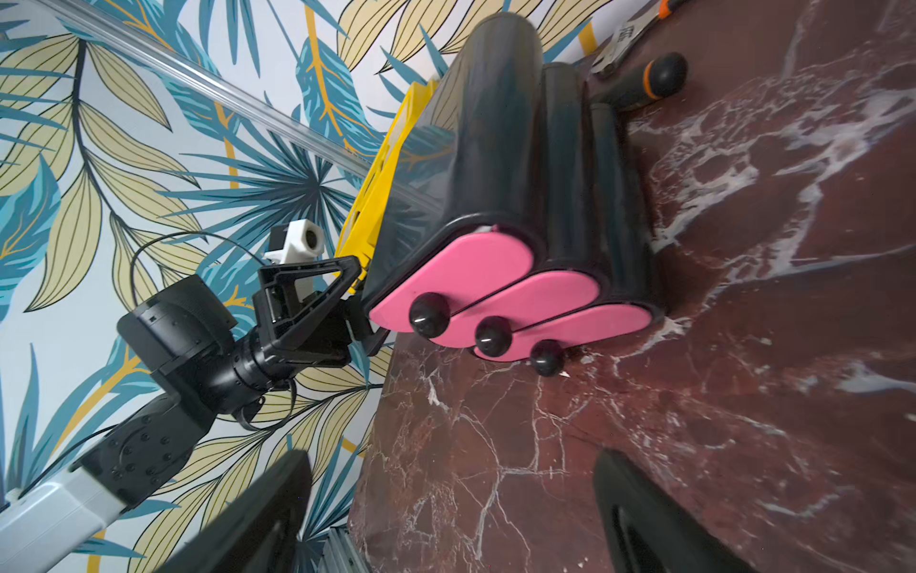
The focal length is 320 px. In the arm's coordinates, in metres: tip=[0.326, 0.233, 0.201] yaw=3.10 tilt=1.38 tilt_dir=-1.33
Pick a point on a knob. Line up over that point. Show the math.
Knob: at (431, 311)
Spot straight below the gripper: (744, 534)
Gap right in the picture ≈ -0.062 m
Gap up in the picture ≈ 0.108 m
Picture right, in the arm's axes = (cos(yaw), sin(yaw)) = (cos(3.10), sin(3.10)) = (-0.999, 0.042)
Picture up, in the arm's axes = (-sin(yaw), cos(yaw)) = (-0.042, -0.999)
Move = gap right × picture right + gap up × picture up = -0.062 × (-0.999, 0.042) + 0.108 × (-0.042, -0.999) = (0.057, -0.110) m
New position = tip + move = (0.326, 0.233) + (0.057, -0.110) = (0.383, 0.123) m
Length of the move = √(0.057² + (-0.110)²) = 0.124 m
Lined up before the move (within 0.02 m)? 0.124 ≥ 0.02, so no
